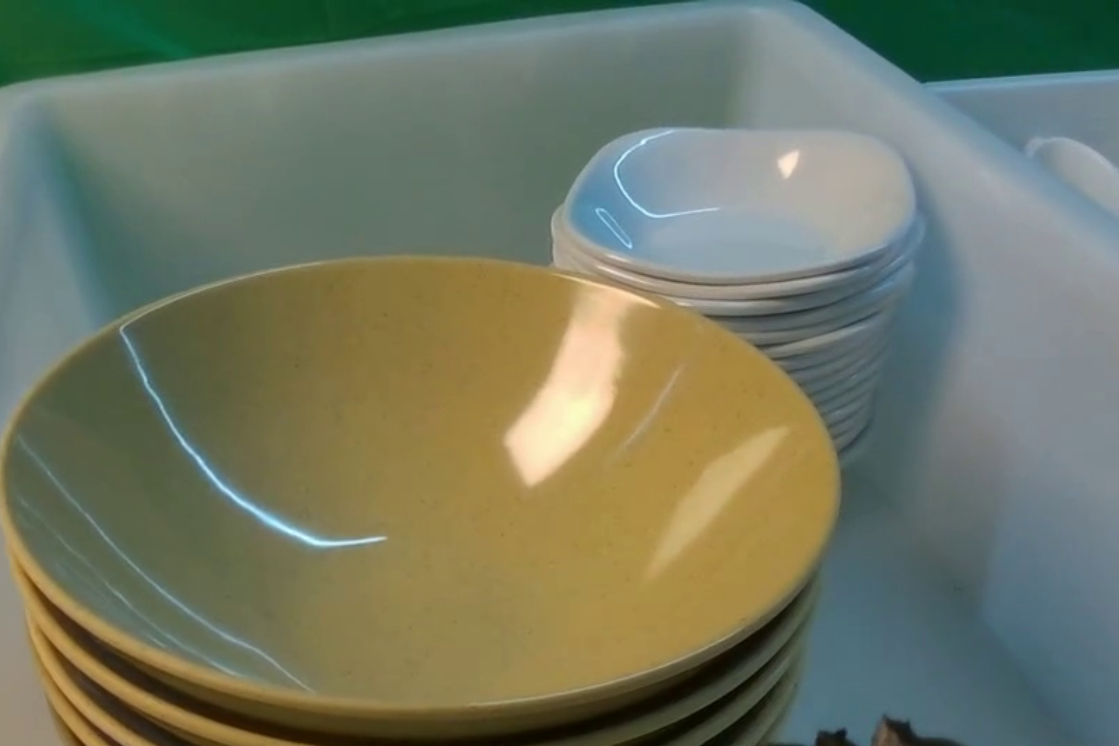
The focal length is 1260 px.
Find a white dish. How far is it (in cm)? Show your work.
Position in the image: (699, 204)
Endpoints: (566, 206), (914, 206)
Size in pixels = 914 - 566 = 348 px
Real size: about 12.8 cm
Depth = focal length * real size / size in pixels = 1260 * 12.8 / 348 = 46.3 cm
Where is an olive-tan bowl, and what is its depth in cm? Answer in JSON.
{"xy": [419, 493], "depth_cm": 43.3}
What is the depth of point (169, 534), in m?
0.393
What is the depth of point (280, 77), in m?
0.616
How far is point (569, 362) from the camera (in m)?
0.419
